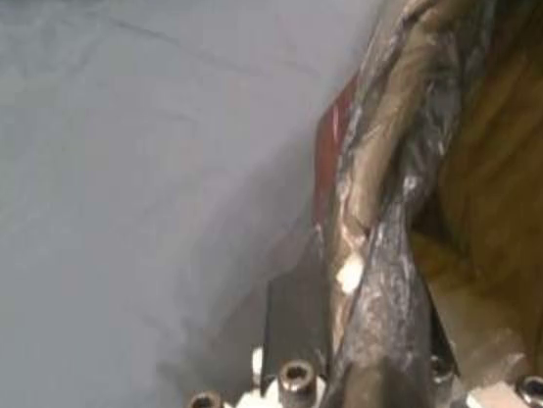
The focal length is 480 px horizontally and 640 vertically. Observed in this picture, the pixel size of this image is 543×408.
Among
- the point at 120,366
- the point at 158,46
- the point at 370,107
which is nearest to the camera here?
the point at 370,107

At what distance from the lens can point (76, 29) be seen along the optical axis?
626mm

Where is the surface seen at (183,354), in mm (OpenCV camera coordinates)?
(-57, 74, 313)

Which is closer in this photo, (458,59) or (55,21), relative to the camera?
(458,59)

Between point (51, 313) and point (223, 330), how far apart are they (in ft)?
0.377

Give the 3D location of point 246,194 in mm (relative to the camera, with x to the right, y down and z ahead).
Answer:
(-19, -5, 392)

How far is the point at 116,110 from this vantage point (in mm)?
487

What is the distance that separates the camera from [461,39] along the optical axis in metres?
0.124

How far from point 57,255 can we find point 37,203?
2.34 inches

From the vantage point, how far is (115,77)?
0.531 meters

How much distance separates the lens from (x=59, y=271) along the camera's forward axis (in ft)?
1.152

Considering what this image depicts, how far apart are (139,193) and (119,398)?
0.147 meters

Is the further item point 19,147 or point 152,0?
point 152,0

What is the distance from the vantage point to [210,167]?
0.412m

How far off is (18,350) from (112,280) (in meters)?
0.066

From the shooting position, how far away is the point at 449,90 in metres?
0.124

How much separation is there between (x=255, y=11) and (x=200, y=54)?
3.91 inches

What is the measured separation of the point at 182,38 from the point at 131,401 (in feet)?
1.224

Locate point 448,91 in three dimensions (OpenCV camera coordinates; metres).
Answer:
(0.046, -0.022, 0.124)

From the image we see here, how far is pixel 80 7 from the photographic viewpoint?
0.675 m

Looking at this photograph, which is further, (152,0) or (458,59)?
(152,0)

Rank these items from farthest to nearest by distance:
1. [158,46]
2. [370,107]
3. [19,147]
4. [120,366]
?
[158,46]
[19,147]
[120,366]
[370,107]

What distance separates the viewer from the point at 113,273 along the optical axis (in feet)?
1.128
